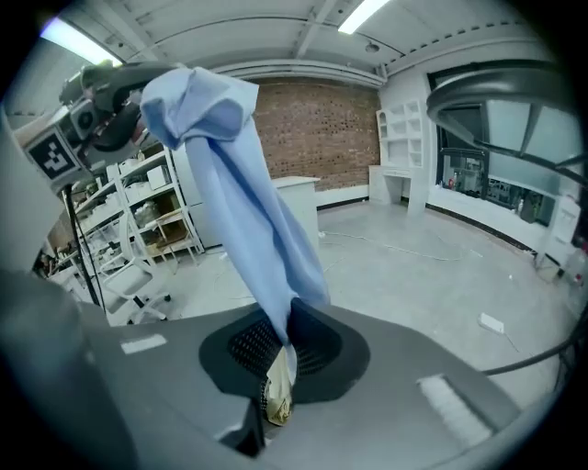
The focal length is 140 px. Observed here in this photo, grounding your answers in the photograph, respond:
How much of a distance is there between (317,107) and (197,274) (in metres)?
3.106

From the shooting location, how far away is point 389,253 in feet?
3.818

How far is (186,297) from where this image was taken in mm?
1033

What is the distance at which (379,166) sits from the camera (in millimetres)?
2164

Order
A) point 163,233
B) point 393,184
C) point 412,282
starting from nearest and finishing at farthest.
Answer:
point 412,282
point 163,233
point 393,184

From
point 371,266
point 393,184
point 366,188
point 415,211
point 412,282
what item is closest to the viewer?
point 412,282

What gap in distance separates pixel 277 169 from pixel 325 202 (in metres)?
1.102

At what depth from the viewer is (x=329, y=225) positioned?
1.978m

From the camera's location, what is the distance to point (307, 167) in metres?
2.324

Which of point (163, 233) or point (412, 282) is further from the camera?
point (163, 233)

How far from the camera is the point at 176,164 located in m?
1.313

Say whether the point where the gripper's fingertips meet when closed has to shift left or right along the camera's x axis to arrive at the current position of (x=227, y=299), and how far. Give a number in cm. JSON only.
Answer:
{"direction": "left", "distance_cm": 51.3}

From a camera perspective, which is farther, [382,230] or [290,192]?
[382,230]

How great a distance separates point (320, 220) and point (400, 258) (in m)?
1.293

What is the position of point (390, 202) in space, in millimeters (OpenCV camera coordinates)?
(2001, -567, 2405)

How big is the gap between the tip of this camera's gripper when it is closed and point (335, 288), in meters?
0.986

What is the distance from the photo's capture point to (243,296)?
1.013 meters

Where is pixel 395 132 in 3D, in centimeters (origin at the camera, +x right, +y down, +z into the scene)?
(197.0, -185.6, 192.0)

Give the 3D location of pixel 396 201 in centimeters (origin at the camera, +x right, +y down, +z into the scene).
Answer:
(217.0, -60.1, 242.9)

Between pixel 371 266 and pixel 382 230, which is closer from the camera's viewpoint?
pixel 371 266

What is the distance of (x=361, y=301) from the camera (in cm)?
80.5

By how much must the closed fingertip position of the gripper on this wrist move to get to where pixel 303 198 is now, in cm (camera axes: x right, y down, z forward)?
(11.2, -32.7, 106.0)

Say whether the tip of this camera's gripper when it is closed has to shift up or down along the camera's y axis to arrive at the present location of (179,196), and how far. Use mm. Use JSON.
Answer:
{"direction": "up", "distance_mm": 473}

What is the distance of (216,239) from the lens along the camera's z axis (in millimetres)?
1810

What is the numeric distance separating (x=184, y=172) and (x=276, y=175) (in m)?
1.394

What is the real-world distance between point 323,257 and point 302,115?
2314mm

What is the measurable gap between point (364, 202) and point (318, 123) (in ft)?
5.893
